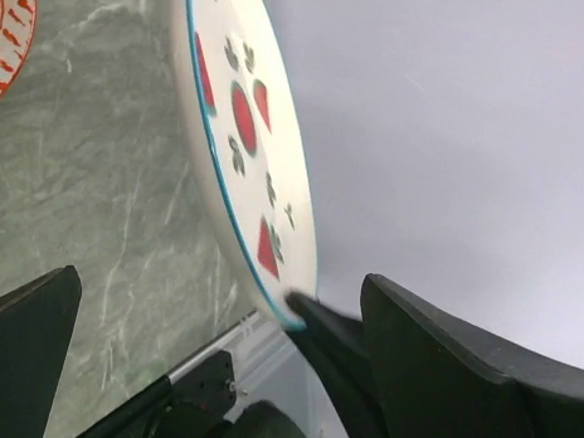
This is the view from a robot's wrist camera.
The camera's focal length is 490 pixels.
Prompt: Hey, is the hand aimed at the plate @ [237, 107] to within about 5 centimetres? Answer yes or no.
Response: yes

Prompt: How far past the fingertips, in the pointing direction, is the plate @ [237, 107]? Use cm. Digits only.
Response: 12.9

